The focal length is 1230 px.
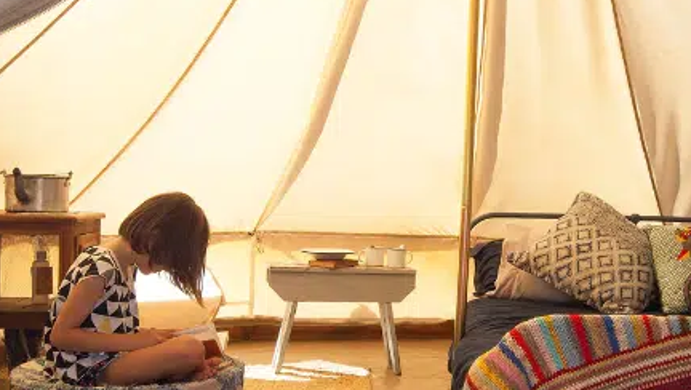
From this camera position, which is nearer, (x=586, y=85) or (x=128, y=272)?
(x=128, y=272)

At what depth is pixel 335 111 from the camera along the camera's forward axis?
5847mm

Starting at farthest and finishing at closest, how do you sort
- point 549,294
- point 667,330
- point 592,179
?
point 592,179 > point 549,294 > point 667,330

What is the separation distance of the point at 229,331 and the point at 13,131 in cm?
176

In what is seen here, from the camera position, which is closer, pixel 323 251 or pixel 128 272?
pixel 128 272

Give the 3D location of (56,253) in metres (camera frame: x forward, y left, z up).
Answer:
(4.62, 1.05, -0.21)

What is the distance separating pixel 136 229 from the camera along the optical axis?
11.0 ft

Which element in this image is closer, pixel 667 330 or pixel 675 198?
pixel 667 330

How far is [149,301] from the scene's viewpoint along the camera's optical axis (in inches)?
209

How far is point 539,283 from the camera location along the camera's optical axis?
482 cm

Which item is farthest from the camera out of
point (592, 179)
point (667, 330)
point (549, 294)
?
point (592, 179)

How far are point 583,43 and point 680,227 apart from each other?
1.00 m

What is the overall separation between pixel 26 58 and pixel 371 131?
175 centimetres

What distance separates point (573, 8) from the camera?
511 centimetres

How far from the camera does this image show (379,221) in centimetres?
634

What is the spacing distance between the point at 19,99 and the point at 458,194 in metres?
2.27

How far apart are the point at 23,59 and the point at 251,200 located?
1.70 meters

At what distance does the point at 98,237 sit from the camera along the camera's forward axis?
4699 mm

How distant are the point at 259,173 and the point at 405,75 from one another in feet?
3.06

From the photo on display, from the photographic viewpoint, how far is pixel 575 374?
10.4ft

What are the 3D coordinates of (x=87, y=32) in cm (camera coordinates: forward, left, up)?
(485, 99, 62)

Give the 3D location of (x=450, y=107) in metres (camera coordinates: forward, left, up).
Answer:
(5.83, -0.50, 0.41)

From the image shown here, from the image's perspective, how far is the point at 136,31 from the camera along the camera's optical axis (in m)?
4.97
